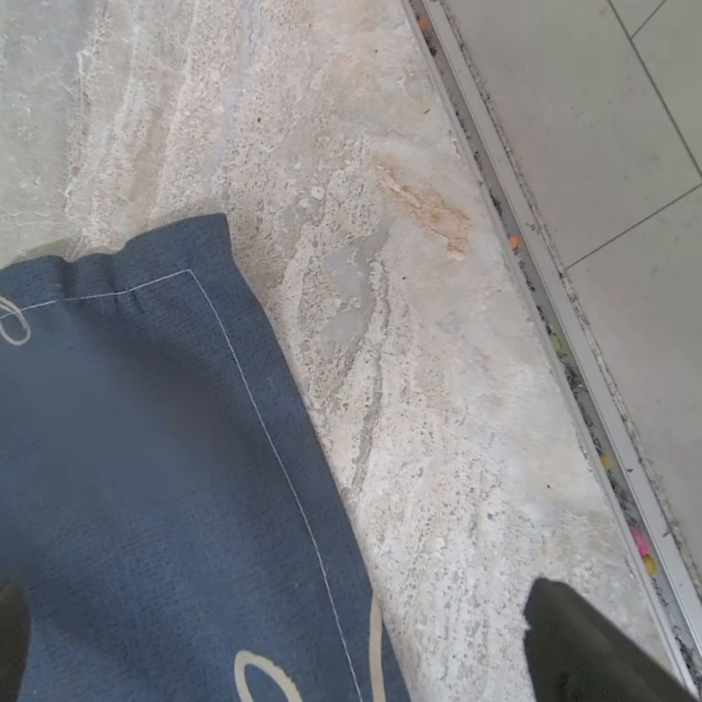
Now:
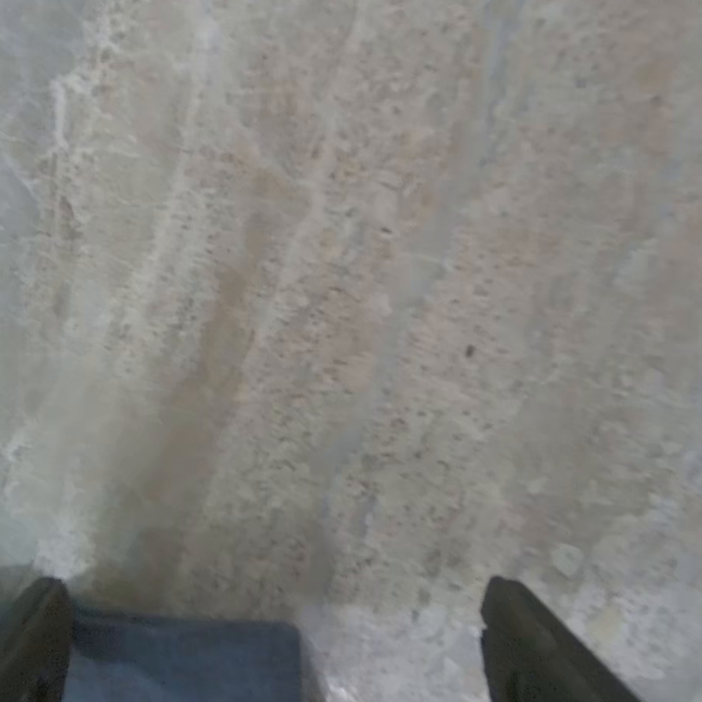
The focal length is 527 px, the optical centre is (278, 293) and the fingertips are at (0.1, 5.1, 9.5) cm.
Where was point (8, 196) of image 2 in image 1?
[60, 95]
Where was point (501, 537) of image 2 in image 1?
[287, 188]
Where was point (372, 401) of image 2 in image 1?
[222, 145]
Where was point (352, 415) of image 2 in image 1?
[215, 152]
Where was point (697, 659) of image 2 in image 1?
[384, 223]
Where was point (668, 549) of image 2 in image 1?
[359, 181]
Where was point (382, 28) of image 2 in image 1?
[203, 18]
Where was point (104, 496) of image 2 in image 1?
[110, 204]
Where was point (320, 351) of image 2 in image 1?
[197, 130]
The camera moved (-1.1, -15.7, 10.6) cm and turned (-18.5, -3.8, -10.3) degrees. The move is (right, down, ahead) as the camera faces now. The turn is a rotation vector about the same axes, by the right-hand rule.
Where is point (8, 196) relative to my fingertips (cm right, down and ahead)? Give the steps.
In image 1: (60, 95)
Lens distortion: small, but non-square pixels can throw off triangulation
Depth by eye: about 10.1 cm
Right of the camera = (x - centre x) * depth / focal length = (8 - 278) * 10.1 / 527 = -5.2 cm
Down from the camera = (y - centre y) * depth / focal length = (196 - 293) * 10.1 / 527 = -1.9 cm
Offset = (right, down, depth) - fingertips = (-5.2, -1.9, 10.1) - (0.1, 5.1, 9.5) = (-5.3, -7.0, 0.6) cm
Between the fingers? no
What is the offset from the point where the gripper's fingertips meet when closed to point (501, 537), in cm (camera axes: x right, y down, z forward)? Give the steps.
In image 1: (287, 188)
Lens distortion: small
Corrected for the turn = (287, 188) rotated by (18.5, 3.8, 10.3) degrees = (364, -1)
Disparity in y = -1 - 537 = -538 px
Pixels from centre = -1 - 293 = -294 px
Depth = (focal length * move down - pixels from centre * move ahead) / disparity = (527 * (-15.7) - (-294) * 10.6) / (-538) = (-8273.9 - (-3116.4)) / (-538) = -5157.5 / (-538) = 9.6 cm
Right of the camera: about 4.1 cm
Down from the camera: about 4.1 cm
Offset = (right, down, depth) - fingertips = (4.1, 4.1, 9.6) - (0.1, 5.1, 9.5) = (4.0, -1.0, 0.1) cm
Between the fingers? maybe
